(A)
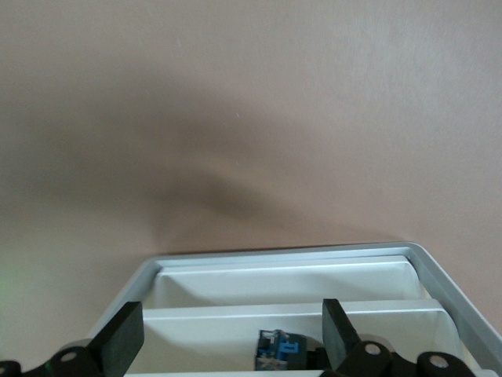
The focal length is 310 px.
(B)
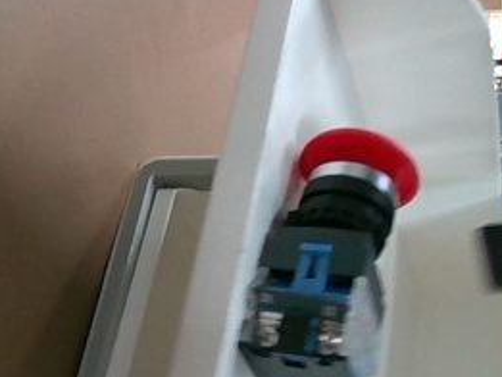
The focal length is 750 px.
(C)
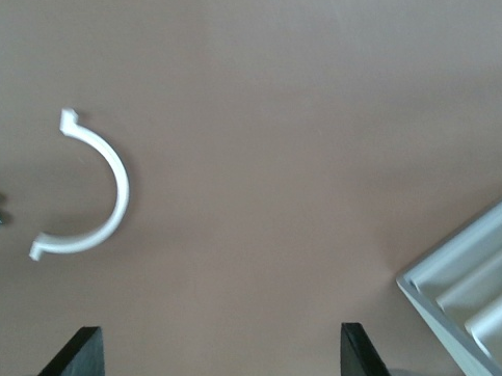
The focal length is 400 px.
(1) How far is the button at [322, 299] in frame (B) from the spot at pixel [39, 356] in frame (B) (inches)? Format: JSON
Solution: {"estimate_in": 8.4}
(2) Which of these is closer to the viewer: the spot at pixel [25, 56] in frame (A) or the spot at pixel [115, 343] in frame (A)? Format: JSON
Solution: {"estimate": "spot at pixel [115, 343] in frame (A)"}
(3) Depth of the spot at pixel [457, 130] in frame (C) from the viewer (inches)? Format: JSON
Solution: {"estimate_in": 22.0}
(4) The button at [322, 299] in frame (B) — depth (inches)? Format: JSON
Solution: {"estimate_in": 7.6}
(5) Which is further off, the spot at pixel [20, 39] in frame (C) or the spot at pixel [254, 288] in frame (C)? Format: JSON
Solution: {"estimate": "spot at pixel [254, 288] in frame (C)"}
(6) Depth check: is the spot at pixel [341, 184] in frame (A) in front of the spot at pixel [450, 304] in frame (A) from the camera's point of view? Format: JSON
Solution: {"estimate": false}
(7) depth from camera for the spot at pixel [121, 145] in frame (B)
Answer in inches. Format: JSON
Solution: {"estimate_in": 16.9}
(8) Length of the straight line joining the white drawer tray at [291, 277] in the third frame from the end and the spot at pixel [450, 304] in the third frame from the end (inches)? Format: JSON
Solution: {"estimate_in": 5.3}
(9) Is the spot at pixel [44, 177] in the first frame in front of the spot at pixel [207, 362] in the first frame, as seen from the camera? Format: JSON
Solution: {"estimate": false}
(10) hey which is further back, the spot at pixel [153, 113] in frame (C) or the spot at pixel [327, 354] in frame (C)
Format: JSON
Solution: {"estimate": "spot at pixel [327, 354] in frame (C)"}
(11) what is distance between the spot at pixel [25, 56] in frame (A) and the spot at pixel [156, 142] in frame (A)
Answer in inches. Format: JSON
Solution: {"estimate_in": 5.5}
